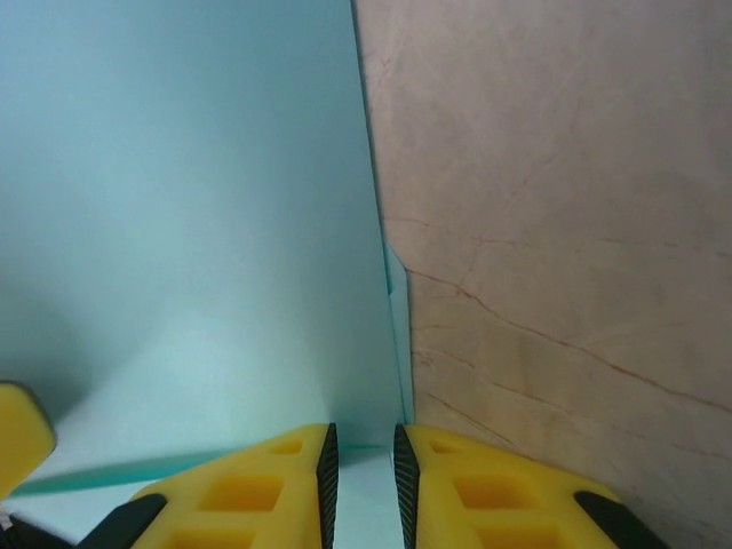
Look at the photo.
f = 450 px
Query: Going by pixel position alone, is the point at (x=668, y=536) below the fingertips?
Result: yes
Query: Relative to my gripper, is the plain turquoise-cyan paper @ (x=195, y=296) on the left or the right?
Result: left
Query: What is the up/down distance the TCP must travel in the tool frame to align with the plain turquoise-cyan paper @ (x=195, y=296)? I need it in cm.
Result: up by 3.1 centimetres
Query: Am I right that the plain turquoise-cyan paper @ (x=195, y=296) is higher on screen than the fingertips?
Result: yes
